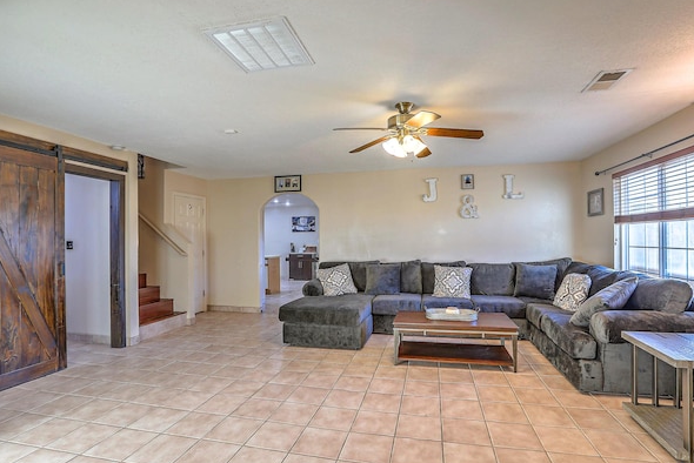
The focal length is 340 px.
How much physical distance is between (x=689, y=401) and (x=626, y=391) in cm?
99

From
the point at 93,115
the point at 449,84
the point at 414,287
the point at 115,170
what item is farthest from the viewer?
the point at 414,287

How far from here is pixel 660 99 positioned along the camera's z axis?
2.77 metres

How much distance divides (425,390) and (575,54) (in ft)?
8.78

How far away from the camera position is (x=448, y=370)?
3338 millimetres

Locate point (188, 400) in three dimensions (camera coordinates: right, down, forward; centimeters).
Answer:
(-128, 138, 280)

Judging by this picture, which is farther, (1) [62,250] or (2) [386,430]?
(1) [62,250]

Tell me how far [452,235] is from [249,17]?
4.45m

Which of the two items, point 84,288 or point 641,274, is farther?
point 84,288

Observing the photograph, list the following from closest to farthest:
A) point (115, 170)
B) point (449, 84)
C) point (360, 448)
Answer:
point (360, 448)
point (449, 84)
point (115, 170)

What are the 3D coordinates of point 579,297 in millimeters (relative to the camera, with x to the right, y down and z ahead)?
(2567, 736, 3701)

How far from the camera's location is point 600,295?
9.72 feet

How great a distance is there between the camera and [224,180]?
636cm

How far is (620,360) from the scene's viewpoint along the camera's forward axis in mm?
2699

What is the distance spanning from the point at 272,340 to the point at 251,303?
1914 mm

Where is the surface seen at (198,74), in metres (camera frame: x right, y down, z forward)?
(-1.00, -1.06, 2.38)

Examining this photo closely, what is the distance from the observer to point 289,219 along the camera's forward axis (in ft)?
37.6

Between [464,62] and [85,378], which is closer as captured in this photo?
[464,62]

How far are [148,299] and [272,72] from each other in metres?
4.42

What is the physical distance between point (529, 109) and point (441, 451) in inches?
110

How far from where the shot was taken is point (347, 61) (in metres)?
2.17

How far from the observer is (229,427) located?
2373mm

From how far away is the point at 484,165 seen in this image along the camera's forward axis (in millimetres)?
5279
